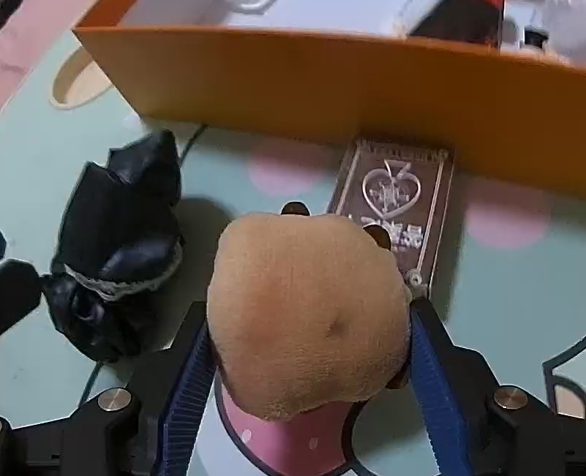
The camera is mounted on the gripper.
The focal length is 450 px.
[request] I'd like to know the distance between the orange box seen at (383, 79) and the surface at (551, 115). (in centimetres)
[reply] 5.4 cm
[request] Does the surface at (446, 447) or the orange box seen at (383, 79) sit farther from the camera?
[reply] The orange box seen at (383, 79)
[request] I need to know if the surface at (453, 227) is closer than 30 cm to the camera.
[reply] Yes
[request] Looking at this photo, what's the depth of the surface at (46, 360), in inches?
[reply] 7.2 in
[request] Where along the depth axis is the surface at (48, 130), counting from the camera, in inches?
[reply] 10.1 in
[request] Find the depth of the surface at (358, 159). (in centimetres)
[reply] 16.1 cm
